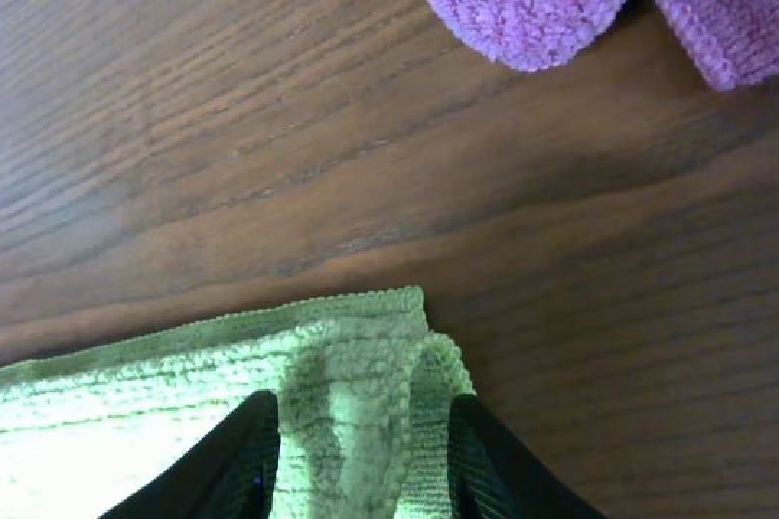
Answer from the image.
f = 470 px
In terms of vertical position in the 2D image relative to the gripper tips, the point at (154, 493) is further down.
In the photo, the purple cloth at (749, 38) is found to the right of the gripper.
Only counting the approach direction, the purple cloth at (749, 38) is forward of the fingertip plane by 3cm.
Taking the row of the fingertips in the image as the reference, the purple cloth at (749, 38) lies above it.
